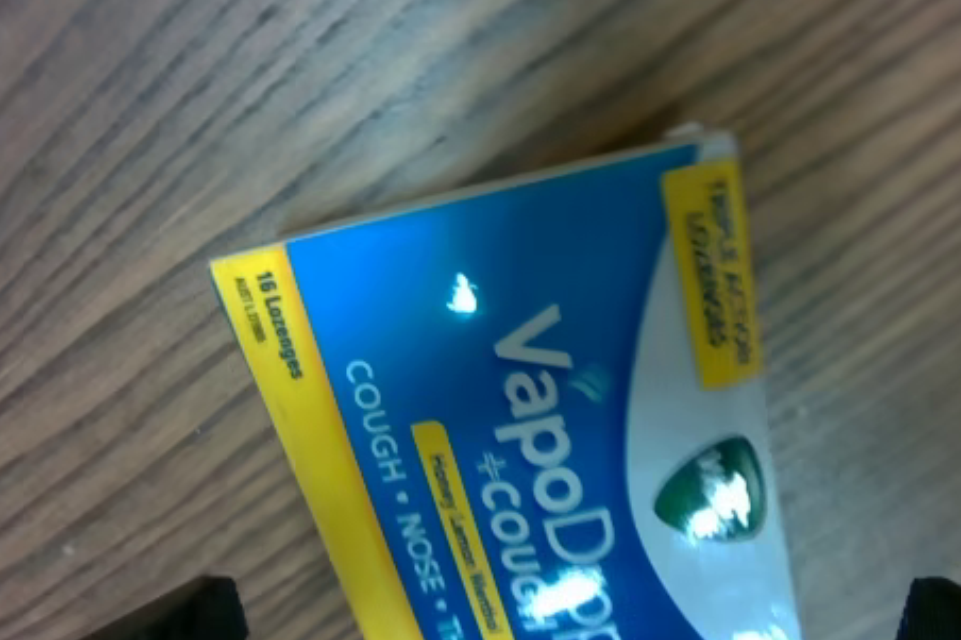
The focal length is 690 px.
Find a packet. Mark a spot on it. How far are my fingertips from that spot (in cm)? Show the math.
Where the fingertips would meet: pixel (560, 616), depth ≈ 9.5 cm
Packet: pixel (498, 341), depth ≈ 10.6 cm
Forward = object depth − fingertip depth = 10.6 − 9.5 = 1.1 cm
Right of the fingertips ≈ -0.9 cm
Down from the fingertips ≈ -3.8 cm
Distance = √(forward² + right² + down²) = √(1.1² + (-0.9)² + (-3.8)²) = 4.1 cm
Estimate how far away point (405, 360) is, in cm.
10.6
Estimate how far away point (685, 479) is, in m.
0.114
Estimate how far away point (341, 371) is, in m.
0.107
